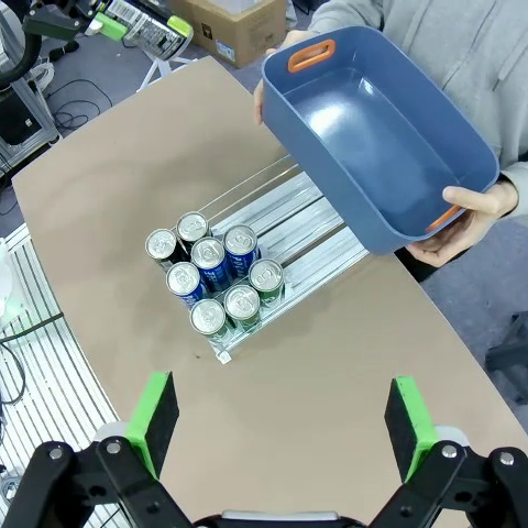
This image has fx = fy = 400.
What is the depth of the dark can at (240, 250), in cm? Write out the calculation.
Physical size ≈ 4.6 cm
Edges: (227, 253), (257, 248)
Size in pixels = √((257 − 227)² + (253 − 248)²) = 30 px
Distance = focal length × physical size ÷ size in pixels = 400 × 4.6 ÷ 30 = 61.3 cm
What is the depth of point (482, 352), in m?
1.57
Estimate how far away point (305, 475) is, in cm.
61.8
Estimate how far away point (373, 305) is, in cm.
70.7
